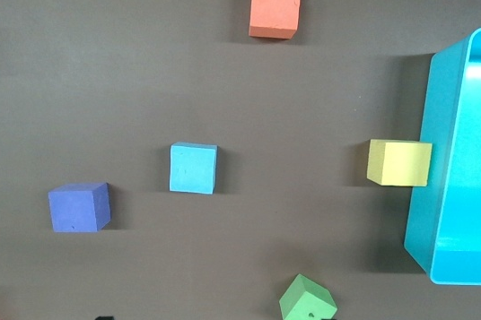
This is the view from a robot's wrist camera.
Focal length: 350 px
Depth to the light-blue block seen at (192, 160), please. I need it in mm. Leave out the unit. 468
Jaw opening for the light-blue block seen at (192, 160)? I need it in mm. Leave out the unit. 60
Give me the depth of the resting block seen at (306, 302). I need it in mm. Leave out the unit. 519
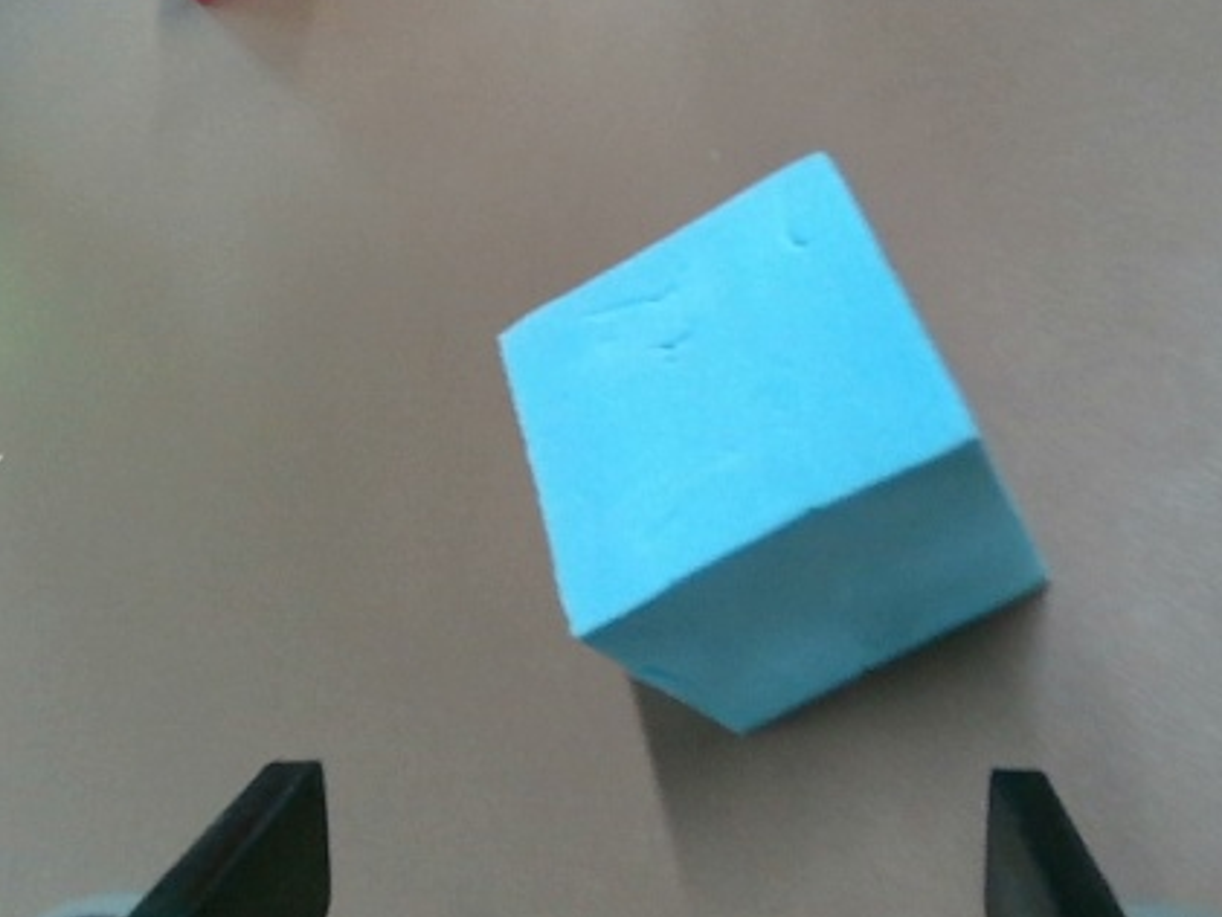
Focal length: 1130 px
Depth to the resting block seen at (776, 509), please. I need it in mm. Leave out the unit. 156
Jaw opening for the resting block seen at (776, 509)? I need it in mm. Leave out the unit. 63
